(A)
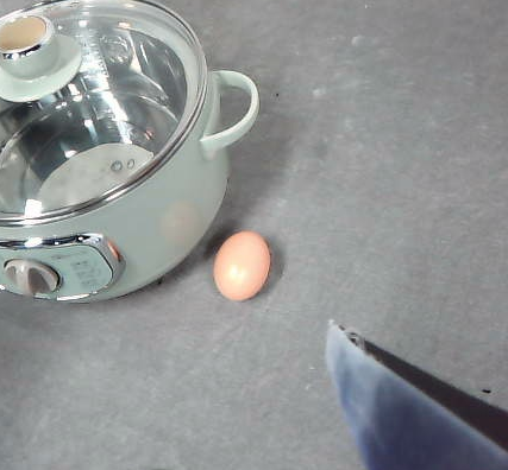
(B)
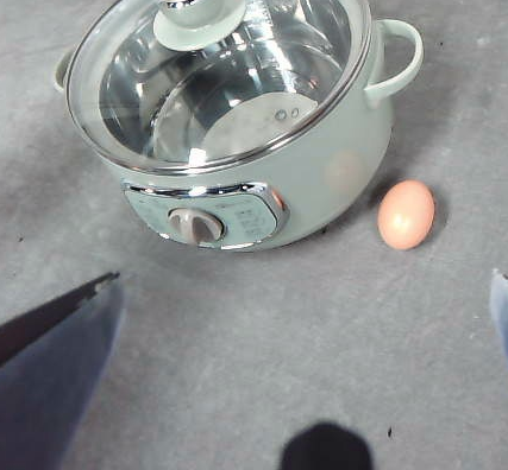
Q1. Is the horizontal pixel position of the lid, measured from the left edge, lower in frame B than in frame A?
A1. no

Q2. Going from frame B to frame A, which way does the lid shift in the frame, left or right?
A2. left

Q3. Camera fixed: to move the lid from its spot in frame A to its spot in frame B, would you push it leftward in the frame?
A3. no

